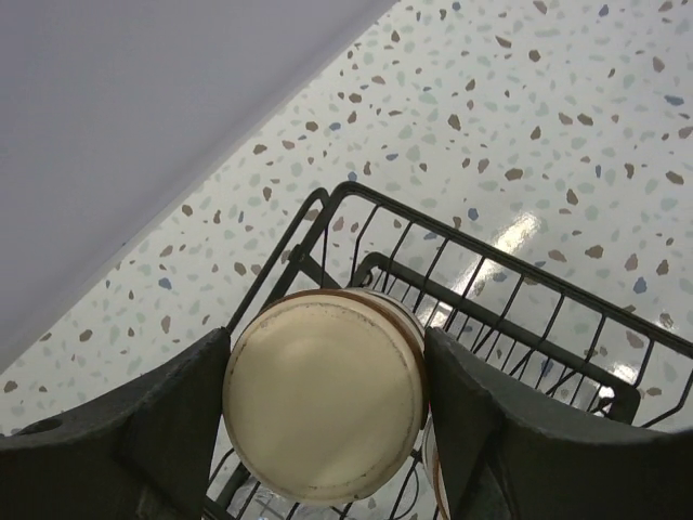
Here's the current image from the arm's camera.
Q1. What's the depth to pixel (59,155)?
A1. 43.5 cm or so.

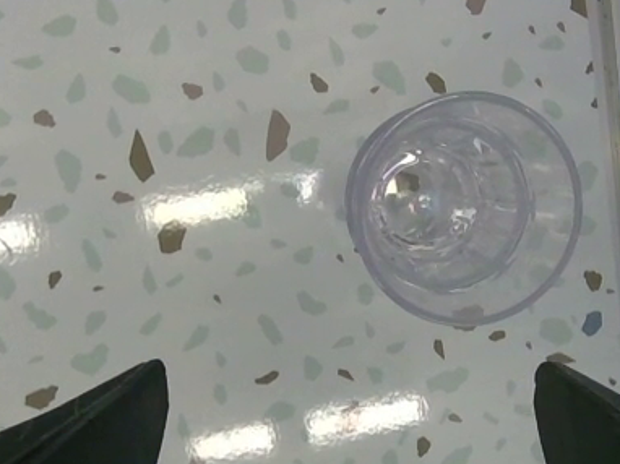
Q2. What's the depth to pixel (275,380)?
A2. 36.6 cm or so.

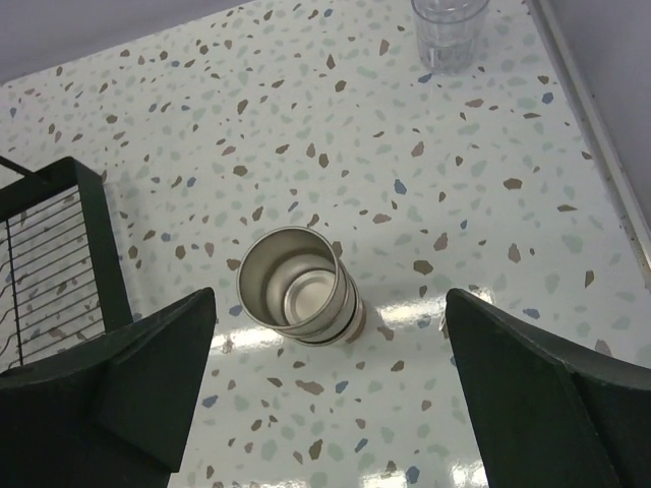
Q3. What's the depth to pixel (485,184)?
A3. 44.6 cm or so.

